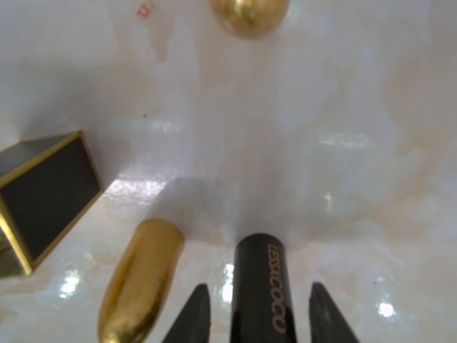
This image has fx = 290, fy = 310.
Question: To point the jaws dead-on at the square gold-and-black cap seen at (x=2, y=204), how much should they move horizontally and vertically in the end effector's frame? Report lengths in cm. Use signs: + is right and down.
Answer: [-5.9, -4.6]

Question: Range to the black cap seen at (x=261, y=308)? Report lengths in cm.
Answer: 8.3

